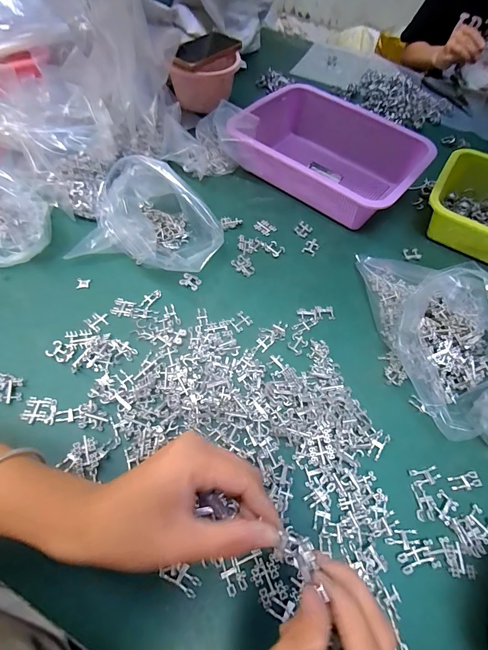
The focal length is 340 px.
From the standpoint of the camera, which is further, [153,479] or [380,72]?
[380,72]

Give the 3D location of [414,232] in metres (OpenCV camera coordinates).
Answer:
(0.280, -0.152, 0.558)

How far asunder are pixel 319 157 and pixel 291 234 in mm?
207

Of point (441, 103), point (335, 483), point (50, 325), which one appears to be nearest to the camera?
point (335, 483)

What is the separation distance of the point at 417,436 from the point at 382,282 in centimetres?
21.7

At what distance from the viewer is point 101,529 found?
179 millimetres

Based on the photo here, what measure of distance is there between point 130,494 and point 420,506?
0.30m

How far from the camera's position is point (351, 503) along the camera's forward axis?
34.1 centimetres

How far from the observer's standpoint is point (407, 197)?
59.2 cm

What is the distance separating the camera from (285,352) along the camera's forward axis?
432 millimetres

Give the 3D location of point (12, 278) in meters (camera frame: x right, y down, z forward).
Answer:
(-0.321, -0.065, 0.471)

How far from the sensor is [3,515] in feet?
0.70

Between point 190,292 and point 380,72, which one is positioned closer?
point 190,292

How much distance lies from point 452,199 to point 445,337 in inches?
12.39

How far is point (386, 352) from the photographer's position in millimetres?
442

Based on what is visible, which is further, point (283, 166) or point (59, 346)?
point (283, 166)

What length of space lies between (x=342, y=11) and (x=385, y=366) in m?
1.78

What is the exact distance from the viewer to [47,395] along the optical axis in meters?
0.39

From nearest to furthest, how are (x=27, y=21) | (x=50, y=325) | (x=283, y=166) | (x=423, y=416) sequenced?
(x=423, y=416), (x=50, y=325), (x=283, y=166), (x=27, y=21)

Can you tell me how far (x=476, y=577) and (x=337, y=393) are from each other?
0.676ft

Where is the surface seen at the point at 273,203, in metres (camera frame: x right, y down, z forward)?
(0.050, -0.205, 0.574)

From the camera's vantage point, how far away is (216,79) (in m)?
0.63

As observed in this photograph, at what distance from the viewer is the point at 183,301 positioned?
18.59 inches
